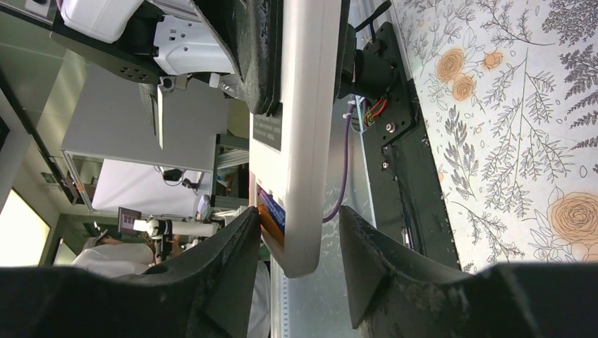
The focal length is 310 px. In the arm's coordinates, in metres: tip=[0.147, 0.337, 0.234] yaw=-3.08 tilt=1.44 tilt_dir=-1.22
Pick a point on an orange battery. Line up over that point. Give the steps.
Orange battery: at (269, 224)
Spot straight below the gripper: (563, 239)
Offset right in the image: about 0.008 m (measured parallel to the ground, though from here the point appears left of the landing spot)
Offset up in the image: about -0.011 m (measured parallel to the ground, though from here the point appears above the landing spot)
Image right, in the arm's axes = (cos(yaw), sin(yaw)) = (cos(-3.08), sin(-3.08)) = (-0.998, -0.062)
Image up, in the arm's axes = (-sin(yaw), cos(yaw)) = (0.062, -0.998)
Move = offset right * image right + offset up * image up = 0.008 * (-0.998, -0.062) + (-0.011) * (0.062, -0.998) = (-0.009, 0.010) m
Target = tip + move = (0.147, 0.337) + (-0.009, 0.010) = (0.138, 0.347) m
Length of the move = sqrt((-0.009)^2 + 0.010^2) = 0.013 m
Already lined up (within 0.02 m)? 0.013 < 0.02, so yes
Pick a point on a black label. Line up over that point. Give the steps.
Black label: at (266, 123)
Spot straight below the gripper: (563, 239)
Offset right in the image: about 0.031 m (measured parallel to the ground, though from here the point appears left of the landing spot)
Offset up in the image: about 0.025 m
Image right, in the arm's axes = (cos(yaw), sin(yaw)) = (cos(-3.08), sin(-3.08)) = (-0.998, -0.062)
Image up, in the arm's axes = (-sin(yaw), cos(yaw)) = (0.062, -0.998)
Move = offset right * image right + offset up * image up = 0.031 * (-0.998, -0.062) + 0.025 * (0.062, -0.998) = (-0.029, -0.027) m
Target = tip + move = (0.147, 0.337) + (-0.029, -0.027) = (0.118, 0.310) m
Length of the move = sqrt((-0.029)^2 + (-0.027)^2) = 0.040 m
Already lined up (within 0.02 m)? 0.040 >= 0.02, so no
